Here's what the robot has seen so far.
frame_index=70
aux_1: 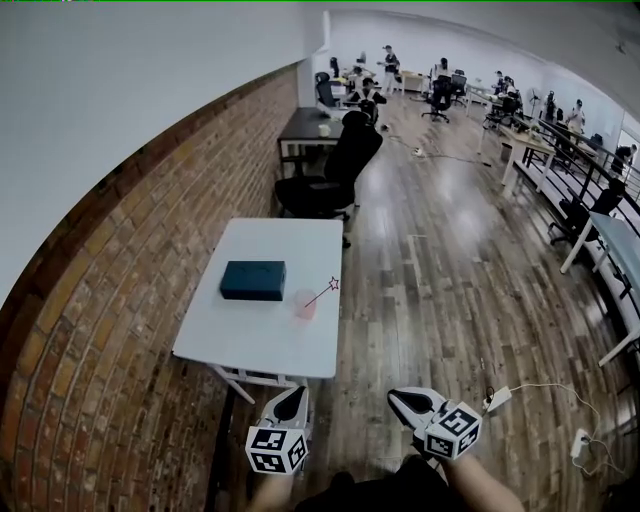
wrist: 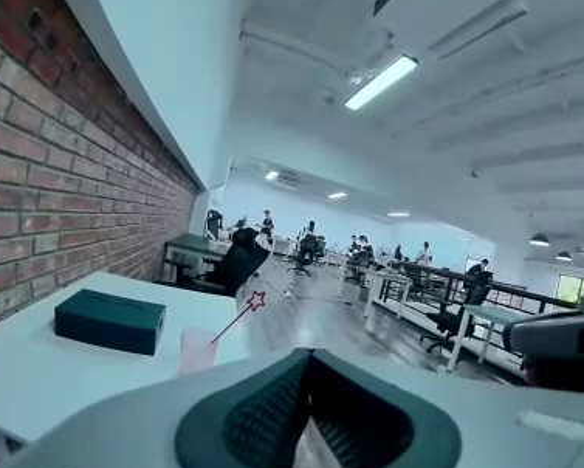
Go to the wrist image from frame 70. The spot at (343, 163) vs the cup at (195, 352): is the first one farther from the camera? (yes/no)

yes

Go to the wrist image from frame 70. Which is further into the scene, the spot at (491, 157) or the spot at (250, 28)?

spot at (491, 157)

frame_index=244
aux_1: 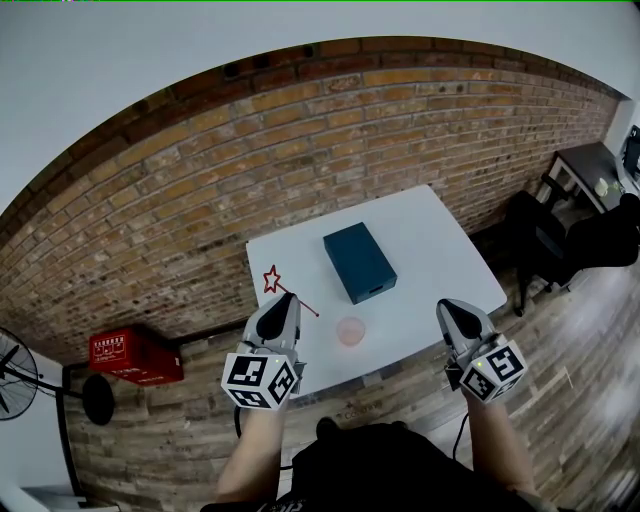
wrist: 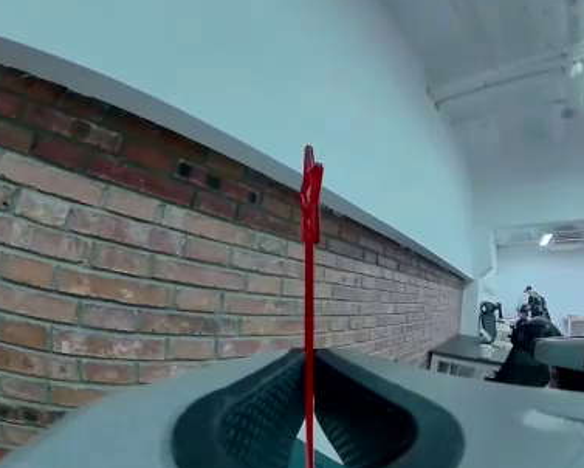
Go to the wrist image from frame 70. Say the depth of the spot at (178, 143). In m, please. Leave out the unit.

1.20

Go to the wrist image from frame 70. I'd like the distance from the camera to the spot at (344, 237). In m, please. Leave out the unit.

4.57

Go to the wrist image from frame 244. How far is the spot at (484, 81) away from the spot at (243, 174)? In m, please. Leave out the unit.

2.01

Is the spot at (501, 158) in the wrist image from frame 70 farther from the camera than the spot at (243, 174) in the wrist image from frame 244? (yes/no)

yes

